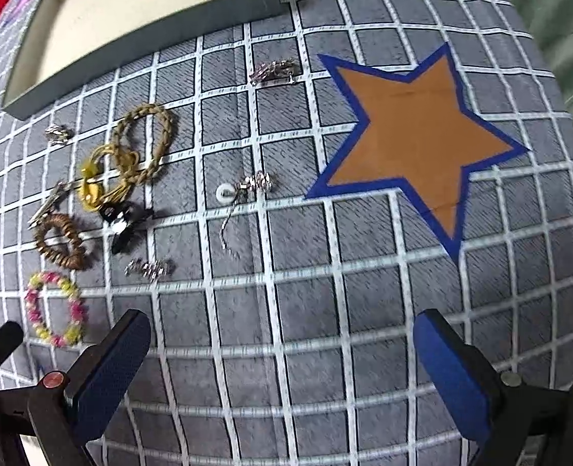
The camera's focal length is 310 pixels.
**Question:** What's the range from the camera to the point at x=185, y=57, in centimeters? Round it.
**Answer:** About 21 centimeters

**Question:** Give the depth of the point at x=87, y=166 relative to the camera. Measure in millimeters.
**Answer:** About 198 millimeters

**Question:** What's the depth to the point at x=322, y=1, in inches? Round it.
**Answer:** About 8 inches

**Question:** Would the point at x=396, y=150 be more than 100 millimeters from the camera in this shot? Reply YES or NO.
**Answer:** YES

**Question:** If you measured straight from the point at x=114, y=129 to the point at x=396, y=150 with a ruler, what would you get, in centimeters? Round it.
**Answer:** About 21 centimeters

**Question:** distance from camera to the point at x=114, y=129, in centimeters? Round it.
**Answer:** About 21 centimeters

